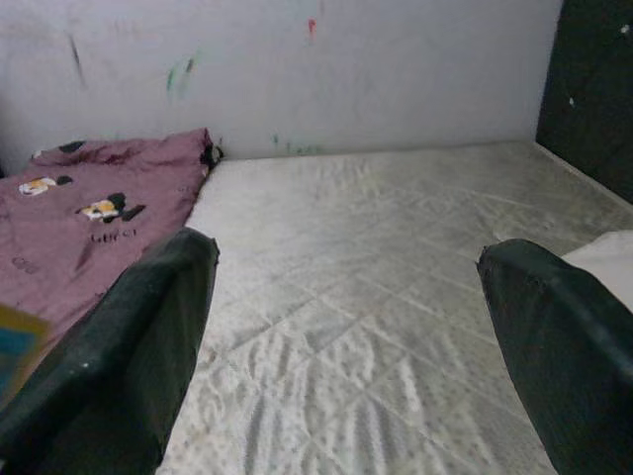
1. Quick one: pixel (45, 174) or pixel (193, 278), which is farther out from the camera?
Pixel (45, 174)
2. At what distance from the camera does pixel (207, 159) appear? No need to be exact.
50 inches
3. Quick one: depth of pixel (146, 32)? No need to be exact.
47 inches
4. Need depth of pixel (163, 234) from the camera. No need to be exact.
36 inches
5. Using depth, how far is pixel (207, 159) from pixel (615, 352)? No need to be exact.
51 inches
